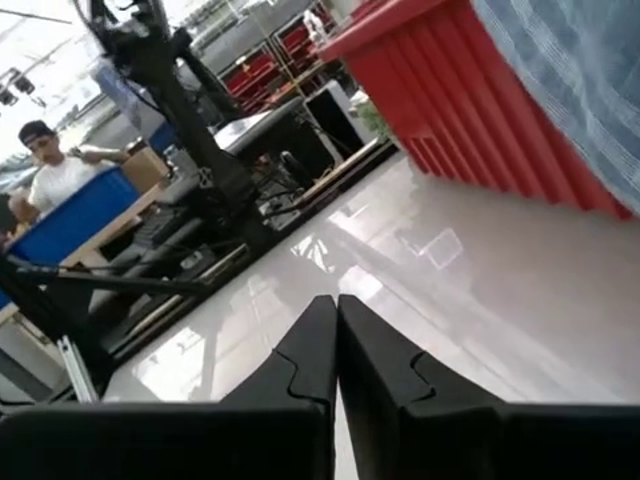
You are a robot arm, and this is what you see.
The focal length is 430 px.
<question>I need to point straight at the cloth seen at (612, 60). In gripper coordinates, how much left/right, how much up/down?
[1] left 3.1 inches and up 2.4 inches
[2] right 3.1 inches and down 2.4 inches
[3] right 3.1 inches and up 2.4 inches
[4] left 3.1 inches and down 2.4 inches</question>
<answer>3</answer>
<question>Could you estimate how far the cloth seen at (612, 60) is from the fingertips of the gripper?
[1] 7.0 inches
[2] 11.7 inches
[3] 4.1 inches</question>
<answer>3</answer>
